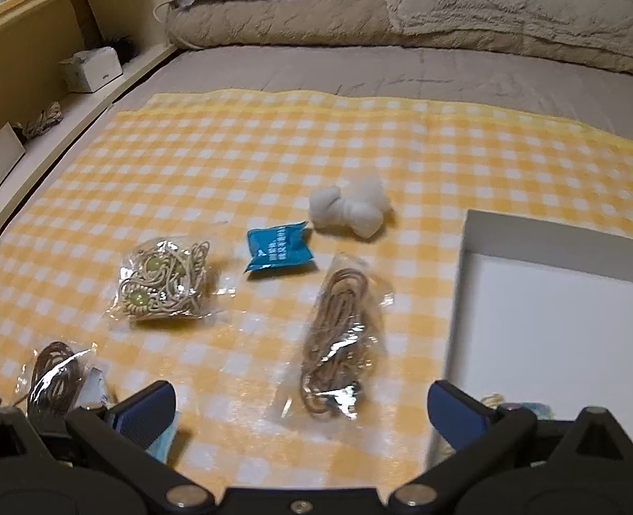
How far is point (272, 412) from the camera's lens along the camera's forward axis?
256mm

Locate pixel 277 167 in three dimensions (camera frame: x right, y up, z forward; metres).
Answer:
(-0.046, 0.108, 0.457)

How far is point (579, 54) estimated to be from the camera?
600 millimetres

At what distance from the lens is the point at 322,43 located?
73.5 cm

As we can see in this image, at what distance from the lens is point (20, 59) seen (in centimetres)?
58.7

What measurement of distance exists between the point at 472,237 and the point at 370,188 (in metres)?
0.10

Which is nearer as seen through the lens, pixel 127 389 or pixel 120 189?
pixel 127 389

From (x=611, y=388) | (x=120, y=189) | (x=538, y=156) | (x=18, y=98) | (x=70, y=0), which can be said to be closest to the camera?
(x=611, y=388)

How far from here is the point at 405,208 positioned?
385mm

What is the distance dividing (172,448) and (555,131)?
1.860ft

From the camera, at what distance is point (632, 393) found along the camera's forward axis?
21.3 cm

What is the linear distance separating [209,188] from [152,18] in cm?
67.2

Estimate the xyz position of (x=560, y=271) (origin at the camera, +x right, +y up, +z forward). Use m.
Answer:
(0.217, -0.009, 0.299)

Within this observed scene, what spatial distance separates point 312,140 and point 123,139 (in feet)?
1.00

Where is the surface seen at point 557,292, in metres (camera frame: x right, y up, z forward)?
(0.205, -0.026, 0.286)

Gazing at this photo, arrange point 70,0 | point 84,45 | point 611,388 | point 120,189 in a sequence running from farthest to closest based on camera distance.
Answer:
point 84,45, point 70,0, point 120,189, point 611,388

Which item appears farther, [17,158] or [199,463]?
[17,158]

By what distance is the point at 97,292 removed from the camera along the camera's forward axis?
342 mm

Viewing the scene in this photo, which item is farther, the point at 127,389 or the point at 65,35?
the point at 65,35

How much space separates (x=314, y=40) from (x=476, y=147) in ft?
1.56

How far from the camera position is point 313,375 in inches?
10.29

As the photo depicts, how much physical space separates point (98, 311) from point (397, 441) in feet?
0.94

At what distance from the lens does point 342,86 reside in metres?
0.59
